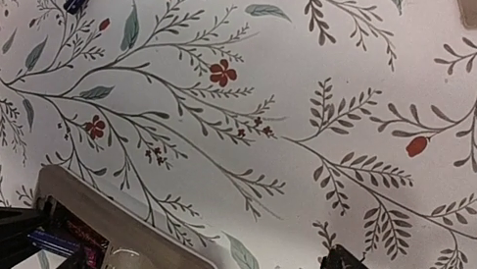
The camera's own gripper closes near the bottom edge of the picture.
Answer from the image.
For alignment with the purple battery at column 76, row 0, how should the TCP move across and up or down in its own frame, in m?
left 0.088, then up 0.056
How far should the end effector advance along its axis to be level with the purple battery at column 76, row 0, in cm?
16.0
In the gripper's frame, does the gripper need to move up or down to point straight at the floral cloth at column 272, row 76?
up
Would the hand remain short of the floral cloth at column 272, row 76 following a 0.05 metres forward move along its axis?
yes
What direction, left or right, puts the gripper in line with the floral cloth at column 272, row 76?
right
